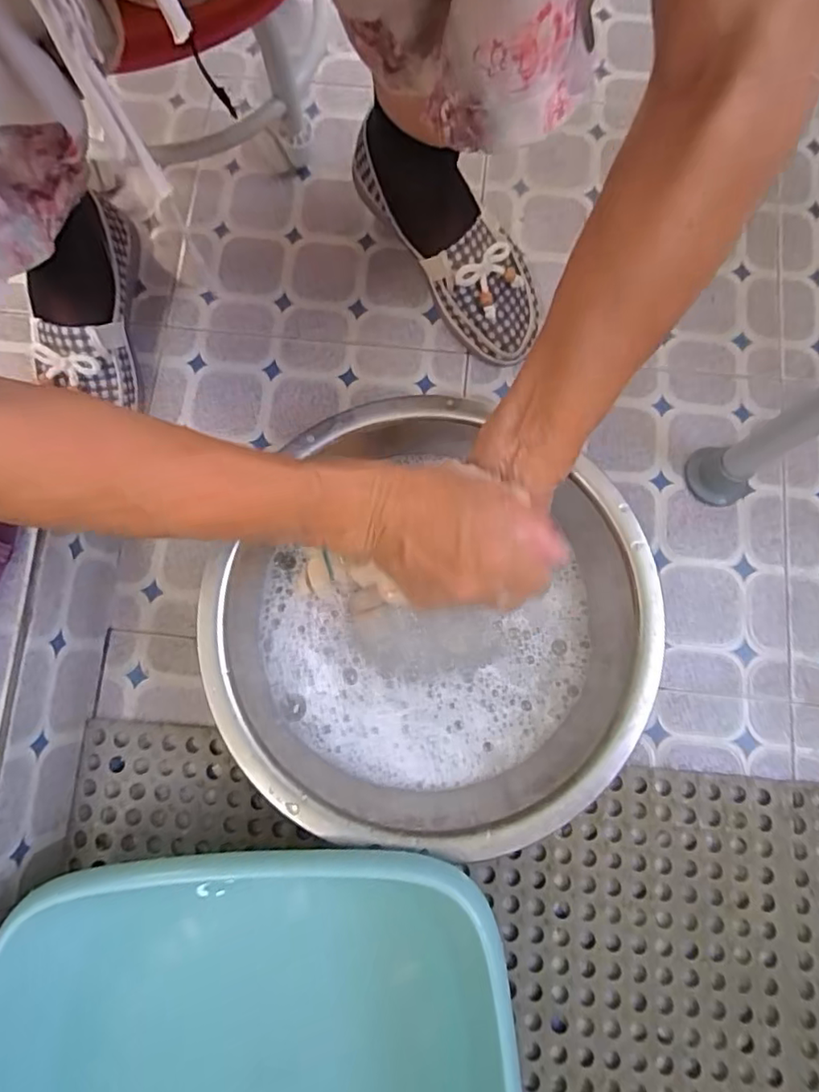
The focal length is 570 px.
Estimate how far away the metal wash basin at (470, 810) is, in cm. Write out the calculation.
Opposite edges: (196, 629), (664, 629)
Real size ≈ 37.2 cm
Apparent size = 664 − 196 = 468 px
Depth = focal length × real size / apparent size = 570 × 37.2 / 468 = 45.3 cm
